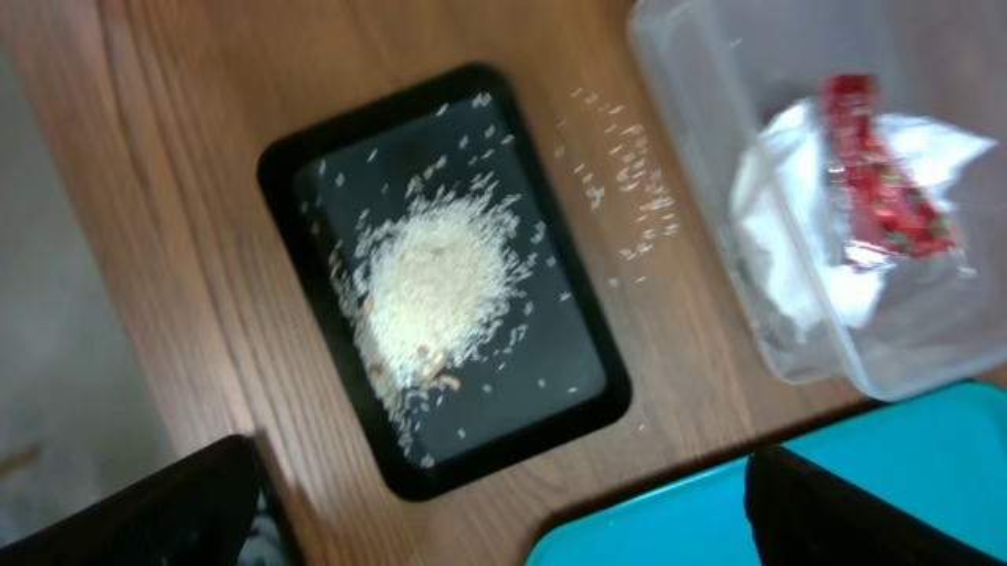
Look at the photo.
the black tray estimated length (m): 0.281
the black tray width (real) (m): 0.194
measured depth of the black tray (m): 0.392
